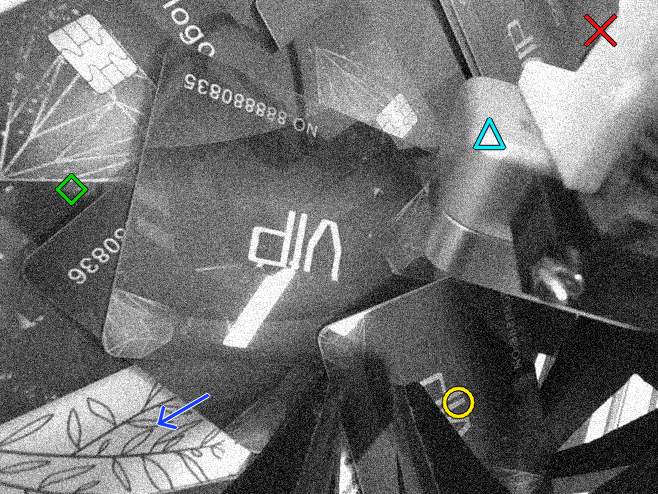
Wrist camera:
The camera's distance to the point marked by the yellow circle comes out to 4 inches.
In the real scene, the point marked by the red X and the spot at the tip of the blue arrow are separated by 8 inches, point to point.
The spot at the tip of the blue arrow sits 3 inches from the camera.
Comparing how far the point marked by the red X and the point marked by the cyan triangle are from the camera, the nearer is the point marked by the cyan triangle.
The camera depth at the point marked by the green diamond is 3 inches.
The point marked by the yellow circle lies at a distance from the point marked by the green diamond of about 4 inches.
